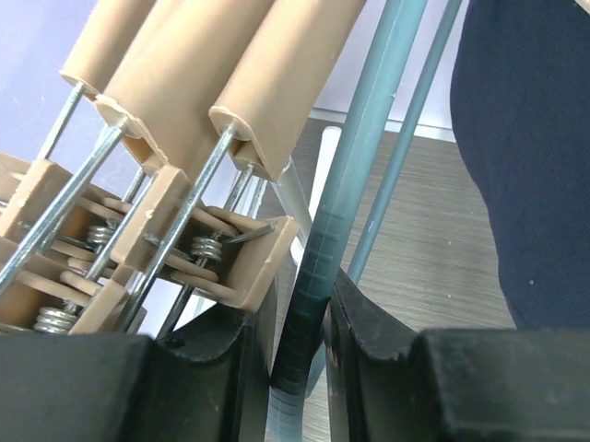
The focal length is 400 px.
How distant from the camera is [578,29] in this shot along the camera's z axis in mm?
160

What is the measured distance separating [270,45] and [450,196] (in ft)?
1.704

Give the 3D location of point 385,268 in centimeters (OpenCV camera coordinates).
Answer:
(12.2, 6.4, 53.0)

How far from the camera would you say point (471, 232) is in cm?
53.2

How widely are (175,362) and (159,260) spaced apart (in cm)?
4.3

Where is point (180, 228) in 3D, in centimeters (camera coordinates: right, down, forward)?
(-2.4, 0.2, 8.3)

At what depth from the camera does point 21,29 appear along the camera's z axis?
245 millimetres

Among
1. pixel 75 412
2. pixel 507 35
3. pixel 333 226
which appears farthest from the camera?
pixel 507 35

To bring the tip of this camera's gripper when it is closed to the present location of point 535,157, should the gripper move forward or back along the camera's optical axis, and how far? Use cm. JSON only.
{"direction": "forward", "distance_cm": 6.1}

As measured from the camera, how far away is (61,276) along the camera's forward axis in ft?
0.272

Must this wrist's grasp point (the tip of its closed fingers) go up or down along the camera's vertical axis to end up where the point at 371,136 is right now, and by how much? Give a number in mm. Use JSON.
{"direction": "up", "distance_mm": 40}

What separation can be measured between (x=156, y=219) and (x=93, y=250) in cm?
2.0

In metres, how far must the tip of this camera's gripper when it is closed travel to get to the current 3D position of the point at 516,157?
0.160

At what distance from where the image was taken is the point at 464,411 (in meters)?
0.031

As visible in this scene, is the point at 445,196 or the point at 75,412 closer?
the point at 75,412

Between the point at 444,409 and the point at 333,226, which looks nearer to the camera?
the point at 444,409

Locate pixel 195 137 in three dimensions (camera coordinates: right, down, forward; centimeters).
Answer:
(-2.3, -1.9, 9.1)

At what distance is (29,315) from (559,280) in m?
0.247

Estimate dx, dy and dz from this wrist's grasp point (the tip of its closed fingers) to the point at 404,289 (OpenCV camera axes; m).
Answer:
(0.142, 0.071, 0.368)

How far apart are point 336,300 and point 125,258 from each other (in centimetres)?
5.1

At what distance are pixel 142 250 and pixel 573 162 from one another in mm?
193

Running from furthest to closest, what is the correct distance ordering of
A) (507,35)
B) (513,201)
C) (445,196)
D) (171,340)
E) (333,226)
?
(445,196) → (513,201) → (507,35) → (333,226) → (171,340)

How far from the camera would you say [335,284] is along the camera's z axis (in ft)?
0.359

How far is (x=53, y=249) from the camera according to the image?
86 millimetres

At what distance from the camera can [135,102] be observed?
83mm

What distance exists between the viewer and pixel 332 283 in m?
0.105
